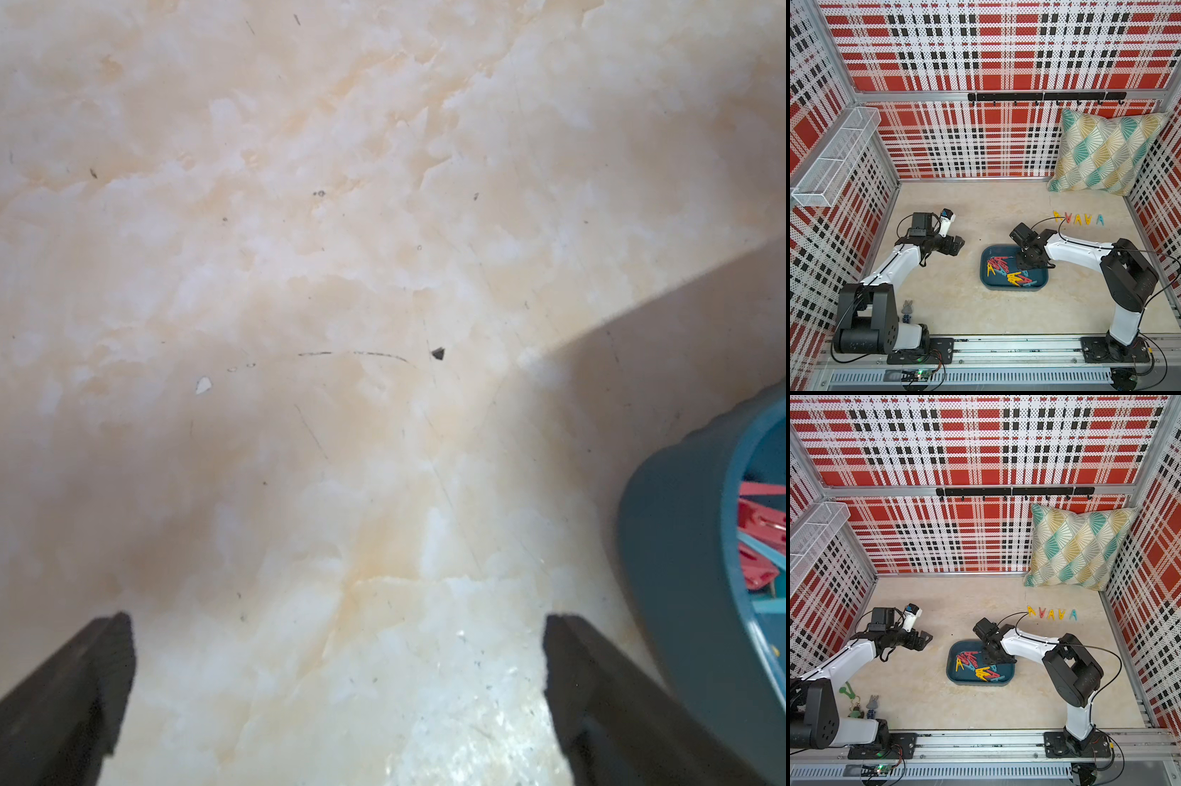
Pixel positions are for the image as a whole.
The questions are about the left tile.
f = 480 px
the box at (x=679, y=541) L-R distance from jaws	11.7 centimeters to the right
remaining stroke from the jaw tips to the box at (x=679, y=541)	5.5 centimeters
